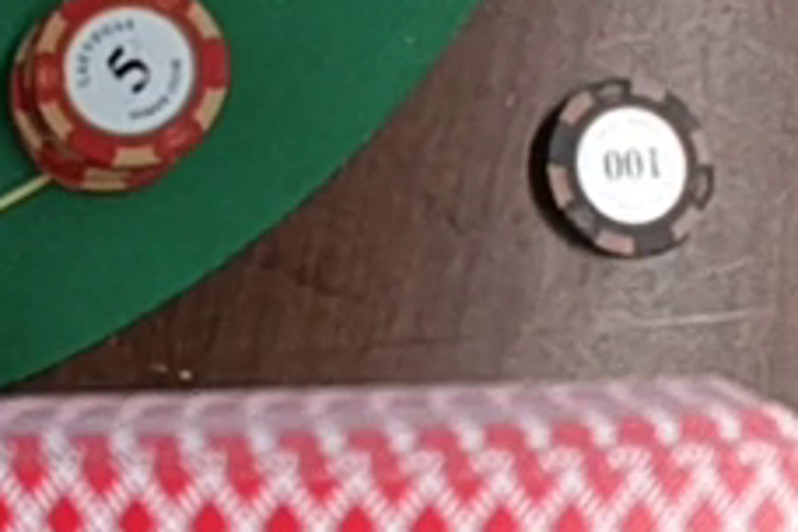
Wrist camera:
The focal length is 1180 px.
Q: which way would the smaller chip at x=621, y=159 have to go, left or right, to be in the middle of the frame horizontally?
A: left
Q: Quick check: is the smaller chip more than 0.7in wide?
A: yep
